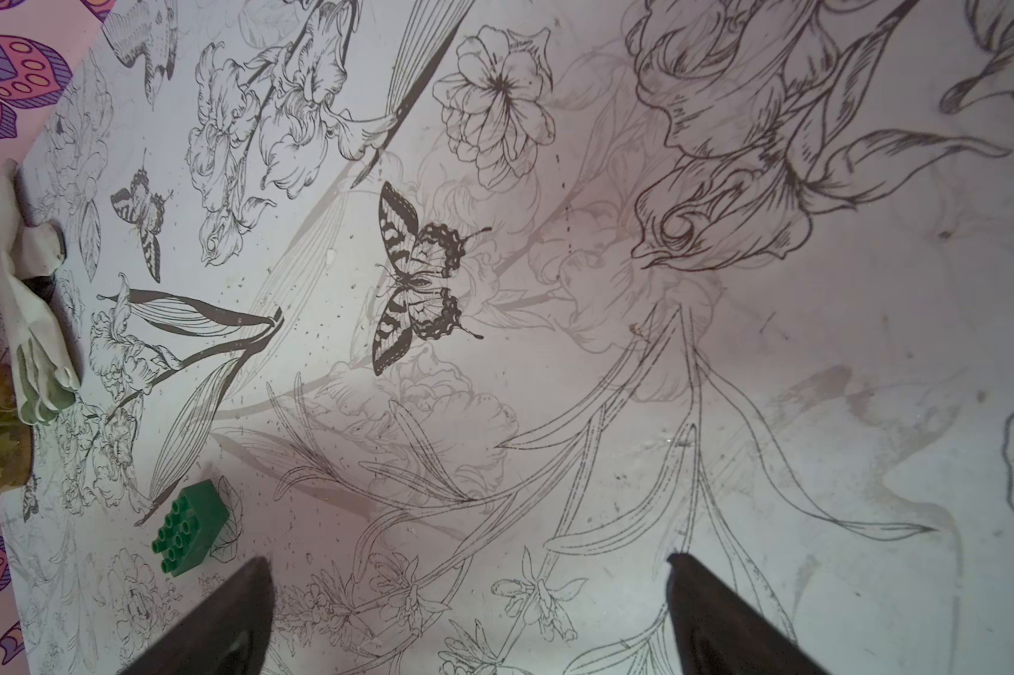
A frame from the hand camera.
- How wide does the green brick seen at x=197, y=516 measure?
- Around 3.7 centimetres
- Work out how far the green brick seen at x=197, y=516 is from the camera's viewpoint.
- Around 27.9 centimetres
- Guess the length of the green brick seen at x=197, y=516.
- Around 6.9 centimetres
